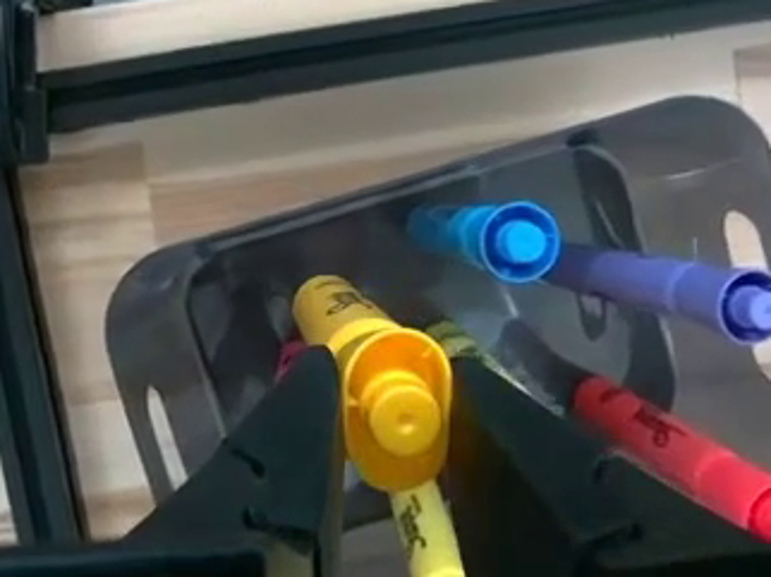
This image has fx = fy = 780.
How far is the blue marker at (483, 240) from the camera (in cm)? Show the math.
True size ≈ 1.5 cm
Edge pixels: (483, 207), (483, 269)
Apparent size = 269 - 207 = 62 px
Depth = focal length · true size / apparent size = 780 · 1.5 / 62 = 18.9 cm
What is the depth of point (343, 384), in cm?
9.8
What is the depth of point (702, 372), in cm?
30.7
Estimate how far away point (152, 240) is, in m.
0.295
